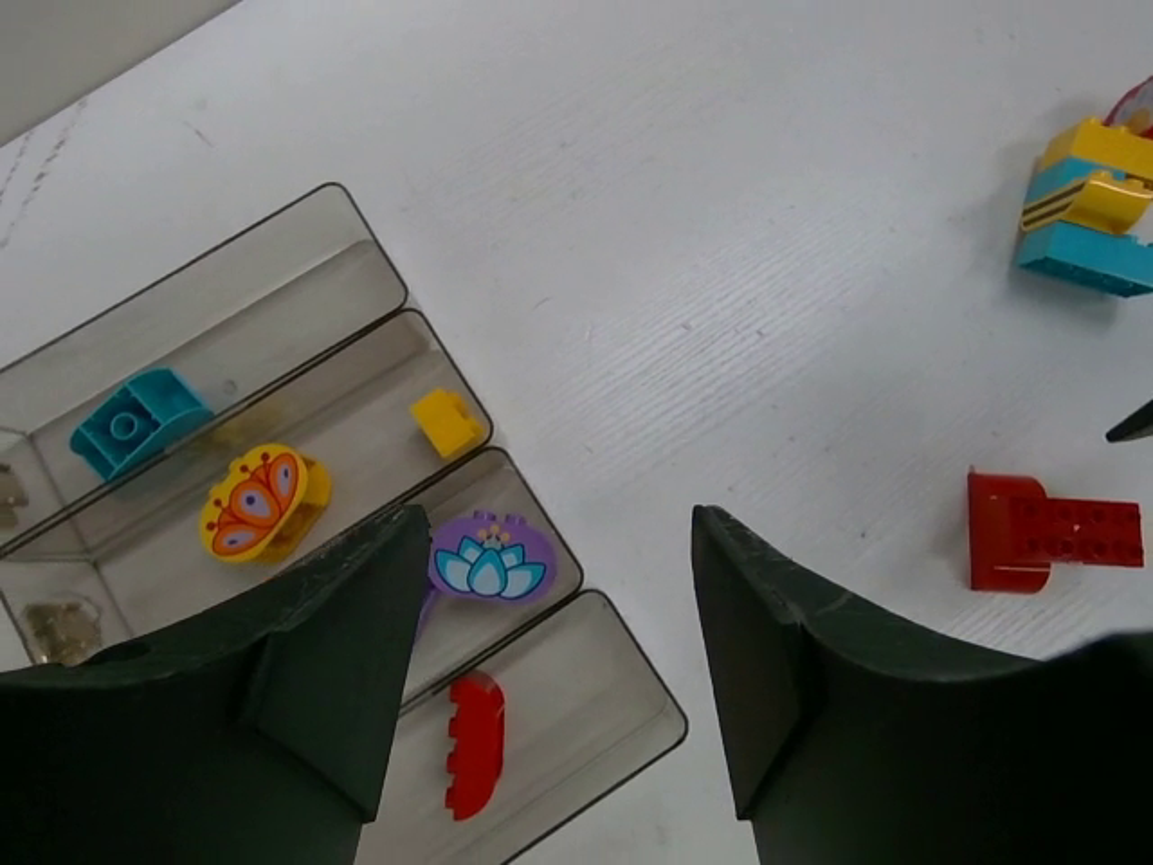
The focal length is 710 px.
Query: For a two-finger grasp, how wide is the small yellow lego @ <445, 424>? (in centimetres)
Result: It's about 2.7 cm across.
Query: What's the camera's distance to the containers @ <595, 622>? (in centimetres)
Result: I'd estimate 36.7 cm.
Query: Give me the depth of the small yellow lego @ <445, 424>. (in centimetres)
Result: It's roughly 34.8 cm from the lens.
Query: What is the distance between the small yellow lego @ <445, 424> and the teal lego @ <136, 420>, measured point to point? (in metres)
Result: roughly 0.152 m
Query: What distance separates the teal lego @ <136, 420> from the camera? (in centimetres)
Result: That's 34.3 cm.
